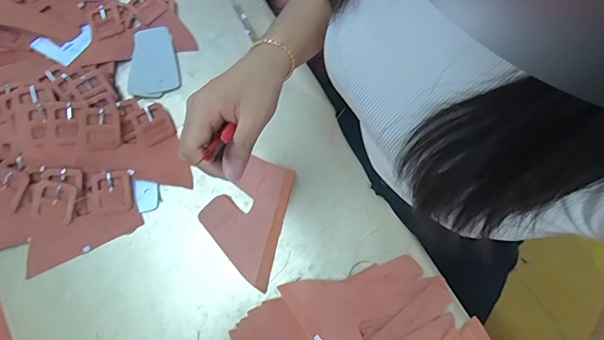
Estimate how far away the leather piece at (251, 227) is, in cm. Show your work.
Edges: (285, 167), (255, 288)
True size ≈ 16.0 cm
Size in the image = √((285 - 255)² + (288 - 167)²) = 125 px
Focal length ≈ 390 px
Distance = focal length × true size / size in the image = 390 × 16.0 / 125 = 49.9 cm
